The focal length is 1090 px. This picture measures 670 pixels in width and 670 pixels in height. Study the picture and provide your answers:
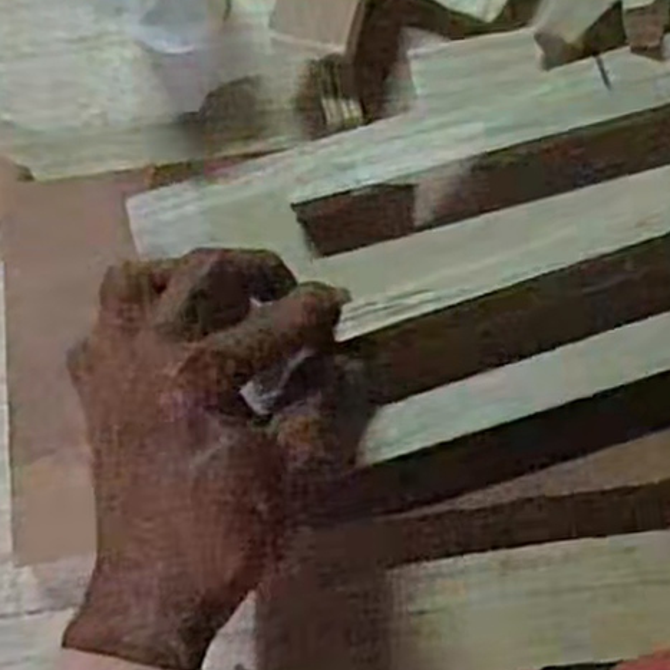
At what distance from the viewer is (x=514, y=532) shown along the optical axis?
45.6cm

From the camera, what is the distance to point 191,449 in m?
0.368

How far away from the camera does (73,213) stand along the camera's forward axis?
20.08 inches

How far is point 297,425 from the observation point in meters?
0.388

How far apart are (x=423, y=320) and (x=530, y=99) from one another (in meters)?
0.110

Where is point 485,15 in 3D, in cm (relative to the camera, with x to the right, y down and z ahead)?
(6.8, -14.4, 47.6)

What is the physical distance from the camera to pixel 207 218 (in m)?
0.448

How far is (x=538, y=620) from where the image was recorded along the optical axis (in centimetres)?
45.6

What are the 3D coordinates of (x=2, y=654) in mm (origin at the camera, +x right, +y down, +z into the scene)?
(-135, 131, 487)

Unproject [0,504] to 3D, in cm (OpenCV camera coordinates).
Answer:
(-13.7, 7.0, 49.0)

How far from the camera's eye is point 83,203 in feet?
1.676

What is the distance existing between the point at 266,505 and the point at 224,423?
0.030 m

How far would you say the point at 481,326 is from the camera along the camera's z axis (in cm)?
41.8

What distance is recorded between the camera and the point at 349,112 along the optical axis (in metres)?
0.481

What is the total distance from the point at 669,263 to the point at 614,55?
0.102 m
